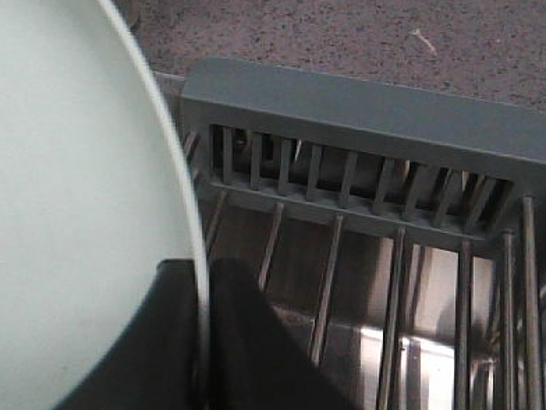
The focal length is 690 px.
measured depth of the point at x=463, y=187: 37.5 cm
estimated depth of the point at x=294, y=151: 38.1 cm
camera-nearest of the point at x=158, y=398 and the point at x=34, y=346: the point at x=158, y=398
